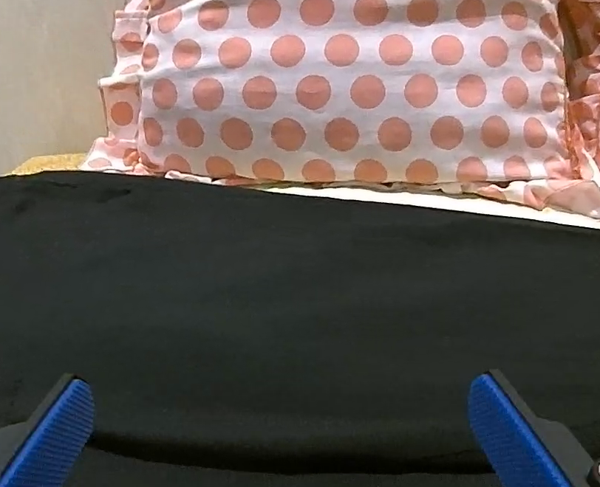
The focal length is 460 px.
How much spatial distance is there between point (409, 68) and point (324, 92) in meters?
0.07

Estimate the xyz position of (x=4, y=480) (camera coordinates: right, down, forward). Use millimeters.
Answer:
(-54, 43, 62)

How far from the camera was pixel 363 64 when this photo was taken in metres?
0.35

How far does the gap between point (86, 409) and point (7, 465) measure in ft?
0.12

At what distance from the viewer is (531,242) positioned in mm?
259

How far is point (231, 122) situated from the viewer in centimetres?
37.3

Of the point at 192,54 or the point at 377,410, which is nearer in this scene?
the point at 377,410

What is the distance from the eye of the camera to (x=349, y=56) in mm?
348

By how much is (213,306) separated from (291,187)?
0.20 metres

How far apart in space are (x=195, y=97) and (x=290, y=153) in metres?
0.10

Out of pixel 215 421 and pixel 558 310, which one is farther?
pixel 558 310

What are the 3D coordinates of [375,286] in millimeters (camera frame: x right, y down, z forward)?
(39, 22, 234)

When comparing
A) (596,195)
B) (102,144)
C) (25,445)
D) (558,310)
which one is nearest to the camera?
(25,445)

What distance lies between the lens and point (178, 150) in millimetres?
400

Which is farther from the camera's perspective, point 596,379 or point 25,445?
point 596,379

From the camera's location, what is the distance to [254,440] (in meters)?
0.16

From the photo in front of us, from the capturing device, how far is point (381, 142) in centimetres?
36.7

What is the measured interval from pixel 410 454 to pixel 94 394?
0.440 feet

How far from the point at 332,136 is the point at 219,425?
266mm

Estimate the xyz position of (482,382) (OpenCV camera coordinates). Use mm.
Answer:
(46, 35, 104)

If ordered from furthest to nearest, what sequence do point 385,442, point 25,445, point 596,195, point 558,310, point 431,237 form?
point 596,195
point 431,237
point 558,310
point 385,442
point 25,445

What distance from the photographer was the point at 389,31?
0.34m

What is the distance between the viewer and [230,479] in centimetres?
15.7
